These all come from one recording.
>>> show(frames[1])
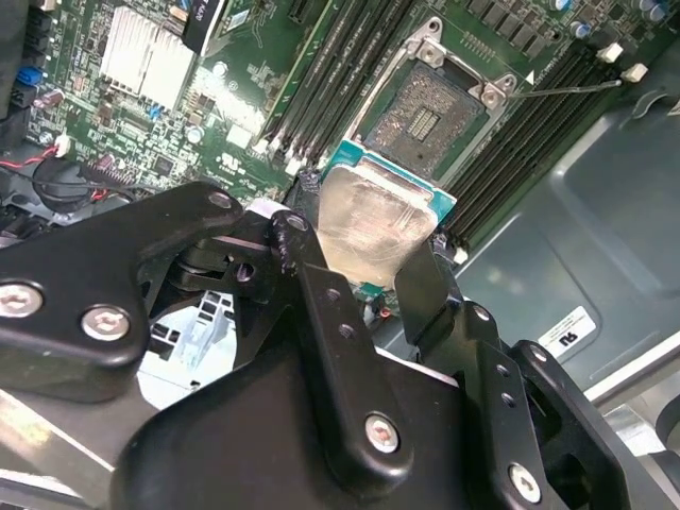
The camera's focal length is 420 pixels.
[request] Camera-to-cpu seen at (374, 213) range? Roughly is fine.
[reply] 14 centimetres.
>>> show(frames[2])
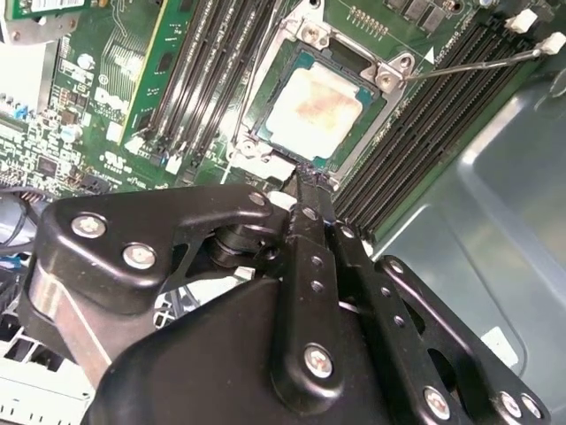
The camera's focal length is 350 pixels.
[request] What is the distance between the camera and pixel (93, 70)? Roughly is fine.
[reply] 19 centimetres.
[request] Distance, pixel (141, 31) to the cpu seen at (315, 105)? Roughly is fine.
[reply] 10 centimetres.
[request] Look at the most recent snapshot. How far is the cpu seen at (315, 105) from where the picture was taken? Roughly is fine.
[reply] 19 centimetres.
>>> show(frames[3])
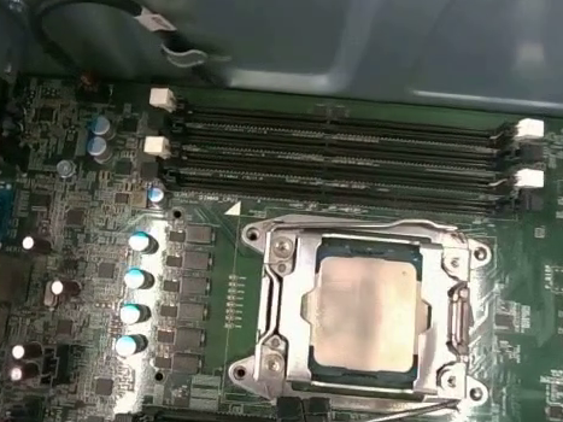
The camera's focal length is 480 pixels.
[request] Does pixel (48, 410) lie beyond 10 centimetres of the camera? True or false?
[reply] True.
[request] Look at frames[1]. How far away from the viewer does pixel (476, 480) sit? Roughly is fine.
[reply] 7 centimetres.
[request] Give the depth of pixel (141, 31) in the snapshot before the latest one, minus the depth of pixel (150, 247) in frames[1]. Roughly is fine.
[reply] 10 centimetres.
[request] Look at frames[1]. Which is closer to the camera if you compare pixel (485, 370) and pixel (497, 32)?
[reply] Pixel (485, 370).
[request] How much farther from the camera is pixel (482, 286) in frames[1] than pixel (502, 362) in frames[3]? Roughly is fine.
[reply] 10 centimetres.
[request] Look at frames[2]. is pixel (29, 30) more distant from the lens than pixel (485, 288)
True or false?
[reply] False.
